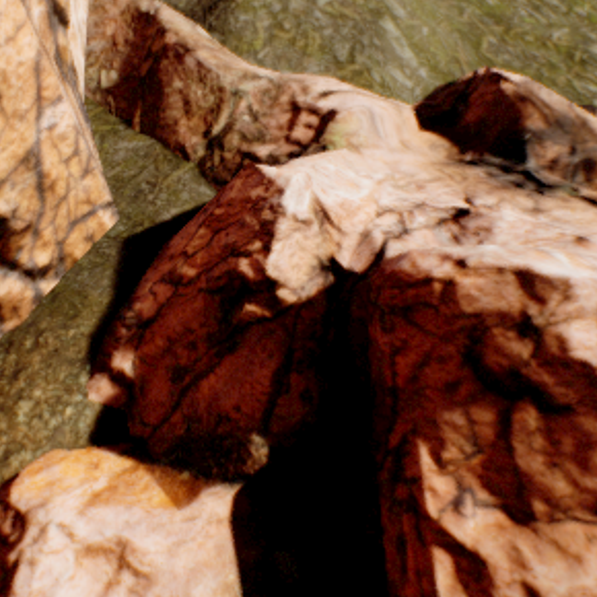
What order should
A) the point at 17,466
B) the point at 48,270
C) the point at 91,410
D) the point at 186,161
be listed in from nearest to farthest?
the point at 17,466 → the point at 91,410 → the point at 48,270 → the point at 186,161

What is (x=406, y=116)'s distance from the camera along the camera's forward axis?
21757mm

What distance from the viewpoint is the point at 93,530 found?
1239cm

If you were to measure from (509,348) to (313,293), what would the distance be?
14.8 ft

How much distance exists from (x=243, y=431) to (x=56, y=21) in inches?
444

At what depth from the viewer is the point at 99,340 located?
1616cm

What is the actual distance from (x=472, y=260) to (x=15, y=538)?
968 cm

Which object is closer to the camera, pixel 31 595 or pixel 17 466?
pixel 31 595

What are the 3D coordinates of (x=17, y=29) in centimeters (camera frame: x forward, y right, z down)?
(1310, -615, -587)

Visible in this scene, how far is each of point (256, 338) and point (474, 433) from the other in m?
4.53

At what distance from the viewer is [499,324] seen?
37.3ft

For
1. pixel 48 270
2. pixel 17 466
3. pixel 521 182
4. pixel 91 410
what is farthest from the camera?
pixel 521 182

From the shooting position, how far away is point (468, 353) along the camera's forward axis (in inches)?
458

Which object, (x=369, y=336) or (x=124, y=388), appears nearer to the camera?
(x=369, y=336)

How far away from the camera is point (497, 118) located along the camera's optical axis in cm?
2116

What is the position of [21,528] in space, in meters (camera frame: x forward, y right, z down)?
(12.36, -5.23, 4.23)

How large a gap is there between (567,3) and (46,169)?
86.5ft

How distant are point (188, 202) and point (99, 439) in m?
7.74

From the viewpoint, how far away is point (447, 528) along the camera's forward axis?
1131 centimetres

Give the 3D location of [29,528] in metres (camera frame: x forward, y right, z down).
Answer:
(12.32, -5.05, 4.21)

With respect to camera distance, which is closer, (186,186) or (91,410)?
(91,410)

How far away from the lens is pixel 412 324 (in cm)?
1196

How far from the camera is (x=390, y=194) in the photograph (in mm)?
17515
